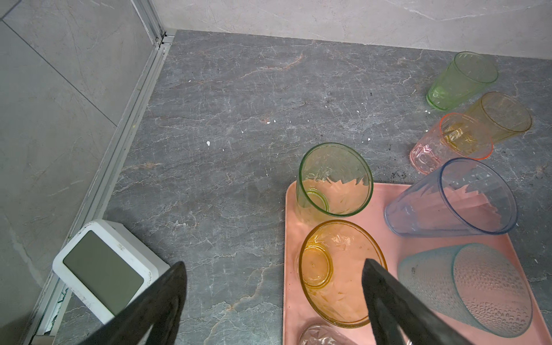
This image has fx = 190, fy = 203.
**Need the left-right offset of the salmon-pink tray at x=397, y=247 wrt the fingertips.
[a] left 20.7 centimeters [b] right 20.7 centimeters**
[b] right 20.7 centimeters

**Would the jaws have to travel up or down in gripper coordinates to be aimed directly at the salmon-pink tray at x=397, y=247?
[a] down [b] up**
[a] down

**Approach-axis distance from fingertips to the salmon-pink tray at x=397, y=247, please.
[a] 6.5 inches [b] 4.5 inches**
[a] 6.5 inches

